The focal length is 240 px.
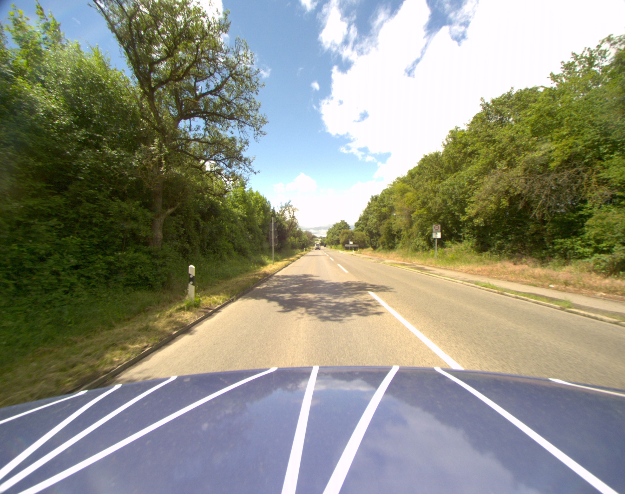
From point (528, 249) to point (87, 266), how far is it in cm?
1718

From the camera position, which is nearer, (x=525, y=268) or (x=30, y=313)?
(x=30, y=313)

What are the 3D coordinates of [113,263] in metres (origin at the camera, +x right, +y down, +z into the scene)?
(-5.96, 0.49, 7.22)

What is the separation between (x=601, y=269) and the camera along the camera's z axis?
25.6 feet

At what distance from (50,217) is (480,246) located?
20.5m

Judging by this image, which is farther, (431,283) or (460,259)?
(460,259)

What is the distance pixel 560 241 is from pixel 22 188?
17.6m

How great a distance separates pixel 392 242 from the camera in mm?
31100

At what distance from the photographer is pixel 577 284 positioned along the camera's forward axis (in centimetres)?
766

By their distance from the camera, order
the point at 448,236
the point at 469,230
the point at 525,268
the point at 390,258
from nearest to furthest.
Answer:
the point at 525,268, the point at 469,230, the point at 448,236, the point at 390,258

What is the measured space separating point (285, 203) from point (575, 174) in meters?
34.8

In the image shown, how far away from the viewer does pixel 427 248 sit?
2155cm

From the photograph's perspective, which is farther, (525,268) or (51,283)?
(525,268)

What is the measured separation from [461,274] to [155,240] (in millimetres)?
14807

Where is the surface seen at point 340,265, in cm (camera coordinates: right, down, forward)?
(223, 146, 1828)

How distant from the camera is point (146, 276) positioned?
783 cm

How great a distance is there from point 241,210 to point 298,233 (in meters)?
49.6

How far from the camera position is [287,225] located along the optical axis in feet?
155

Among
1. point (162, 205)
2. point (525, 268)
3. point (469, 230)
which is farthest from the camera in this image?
point (469, 230)

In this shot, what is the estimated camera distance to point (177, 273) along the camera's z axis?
33.7ft

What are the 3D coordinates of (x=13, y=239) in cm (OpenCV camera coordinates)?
(-637, -15, 517)

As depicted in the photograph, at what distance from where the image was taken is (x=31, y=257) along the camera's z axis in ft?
17.1

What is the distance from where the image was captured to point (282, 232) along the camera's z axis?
3929 centimetres
